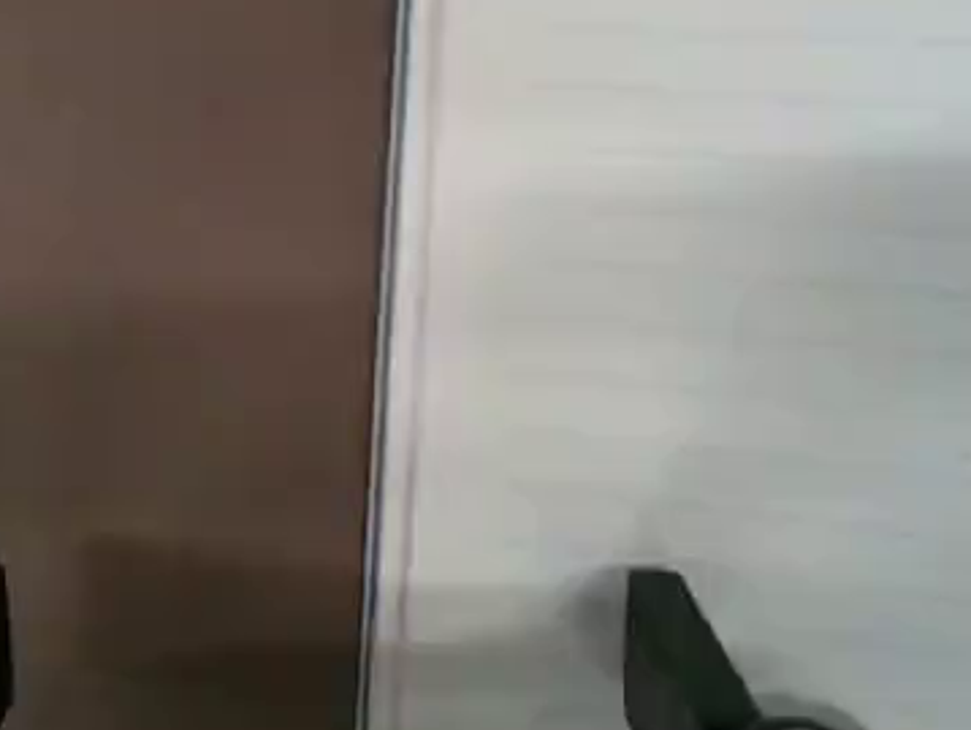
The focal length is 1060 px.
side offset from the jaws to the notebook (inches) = right by 2.7
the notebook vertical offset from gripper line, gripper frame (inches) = up by 2.2
